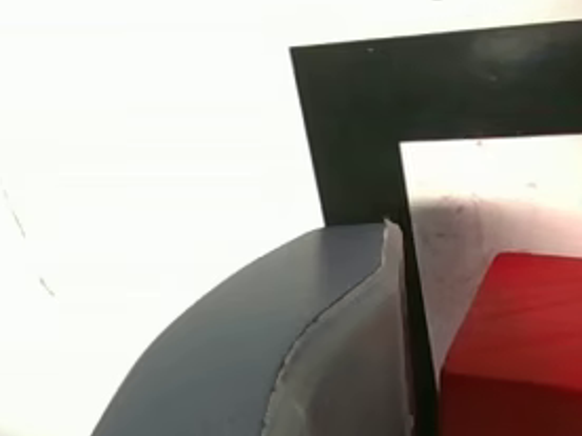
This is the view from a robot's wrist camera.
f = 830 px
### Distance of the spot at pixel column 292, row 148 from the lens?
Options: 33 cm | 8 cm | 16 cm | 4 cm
16 cm

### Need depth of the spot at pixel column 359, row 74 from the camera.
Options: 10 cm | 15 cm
15 cm

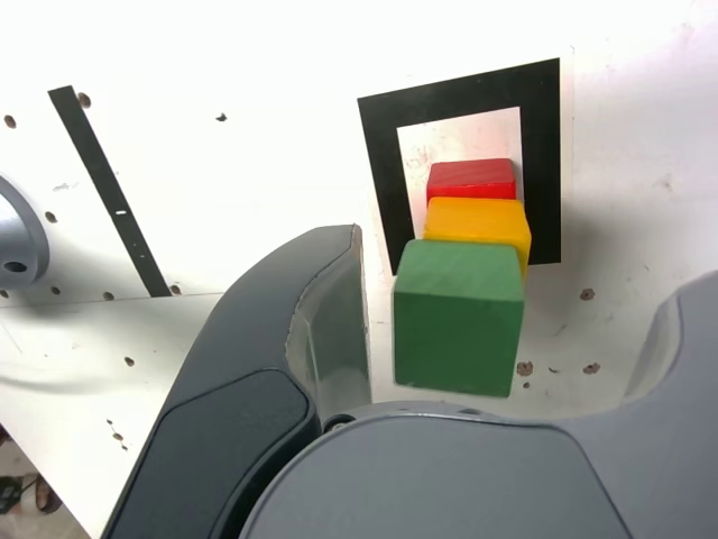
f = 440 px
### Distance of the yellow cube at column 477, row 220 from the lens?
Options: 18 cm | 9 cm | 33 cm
18 cm

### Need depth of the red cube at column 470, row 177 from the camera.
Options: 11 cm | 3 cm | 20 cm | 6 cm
20 cm

